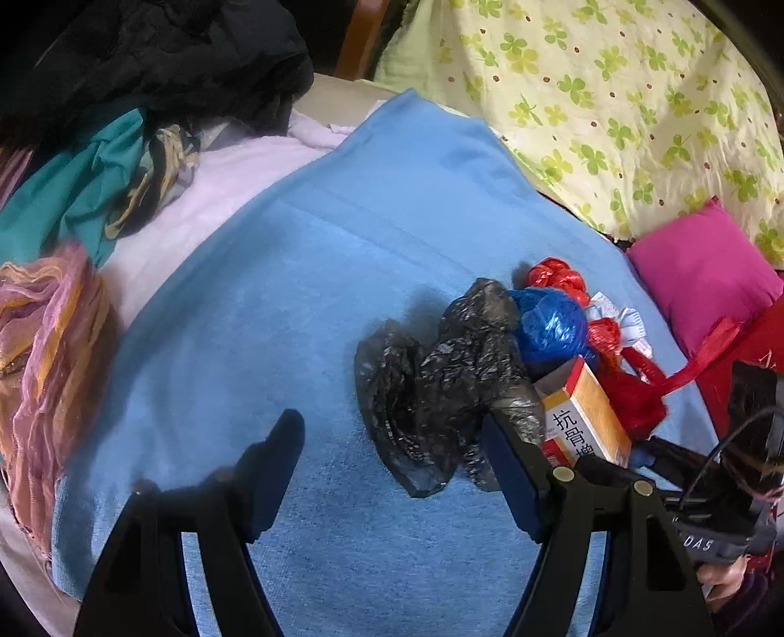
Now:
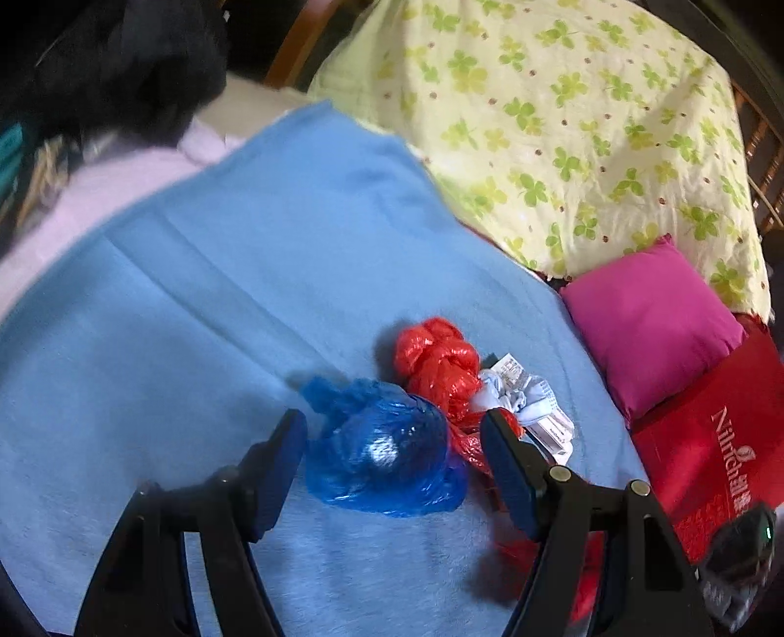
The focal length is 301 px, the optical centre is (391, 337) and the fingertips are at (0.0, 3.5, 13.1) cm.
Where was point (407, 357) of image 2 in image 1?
[538, 284]
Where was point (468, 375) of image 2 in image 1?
[580, 295]
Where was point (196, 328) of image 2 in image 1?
[399, 263]
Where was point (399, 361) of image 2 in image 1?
[537, 286]
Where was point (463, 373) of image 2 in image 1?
[577, 293]
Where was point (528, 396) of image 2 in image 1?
[623, 323]
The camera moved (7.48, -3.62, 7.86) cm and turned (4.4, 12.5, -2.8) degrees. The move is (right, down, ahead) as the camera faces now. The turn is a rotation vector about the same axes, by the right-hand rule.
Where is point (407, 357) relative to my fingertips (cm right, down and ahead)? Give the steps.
Match in image 1: (538, 284)
Lens distortion: too large to triangulate
Depth by eye ≈ 19.8 cm
Right of the camera = (x − centre x) × depth / focal length = (407 − 391) × 19.8 / 301 = 1.1 cm
Down from the camera = (y − centre y) × depth / focal length = (357 − 337) × 19.8 / 301 = 1.3 cm
From the fingertips = (right, down, depth) − fingertips = (1.1, 1.3, 19.8) − (0.0, 3.5, 13.1) = (1.1, -2.2, 6.7) cm
Is that point where the fingertips would close? no
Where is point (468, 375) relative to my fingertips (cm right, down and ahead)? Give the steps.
Match in image 1: (580, 295)
Lens distortion: too large to triangulate
Depth by eye ≈ 19.9 cm
Right of the camera = (x − centre x) × depth / focal length = (468 − 391) × 19.9 / 301 = 5.1 cm
Down from the camera = (y − centre y) × depth / focal length = (375 − 337) × 19.9 / 301 = 2.5 cm
From the fingertips = (right, down, depth) − fingertips = (5.1, 2.5, 19.9) − (0.0, 3.5, 13.1) = (5.1, -1.0, 6.8) cm
Is that point where the fingertips would close? no
